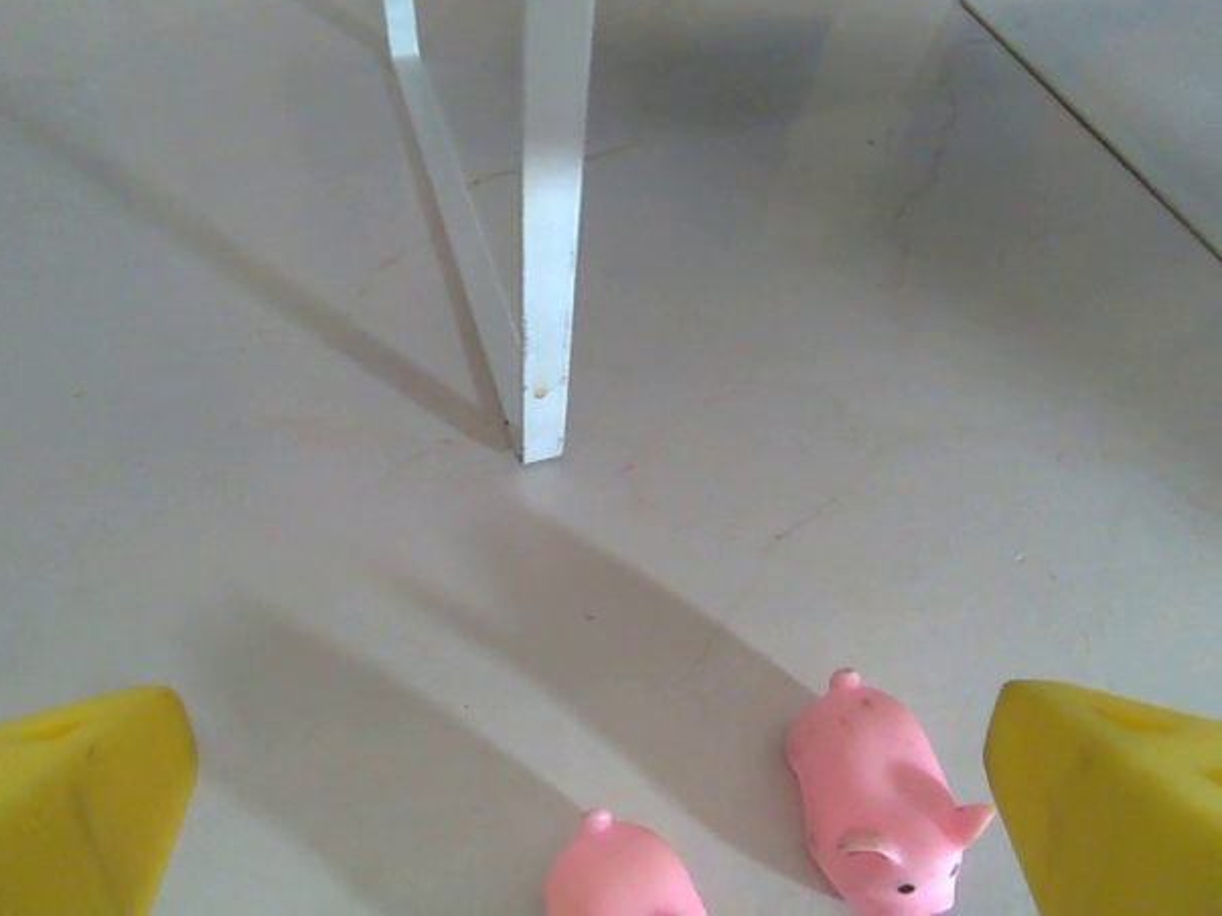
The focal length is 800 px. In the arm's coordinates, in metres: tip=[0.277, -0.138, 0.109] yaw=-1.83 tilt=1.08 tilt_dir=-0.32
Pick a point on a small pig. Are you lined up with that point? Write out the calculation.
Small pig: at (890, 833)
Spot straight below the gripper: (540, 851)
Error right in the image ≈ 0.067 m
Error up in the image ≈ 0.000 m
Image right, in the arm's axes = (cos(yaw), sin(yaw)) = (cos(-1.83), sin(-1.83)) = (-0.256, -0.967)
Image up, in the arm's axes = (-sin(yaw), cos(yaw)) = (0.967, -0.256)
Move = error right × image right + error up × image up = 0.067 × (-0.256, -0.967) + 0.000 × (0.967, -0.256) = (-0.017, -0.065) m
Goal = tip + move = (0.277, -0.138) + (-0.017, -0.065) = (0.260, -0.203) m
Length of the move = √((-0.017)² + (-0.065)²) = 0.067 m
Lined up (within 0.02 m)? 0.067 ≥ 0.02, so no
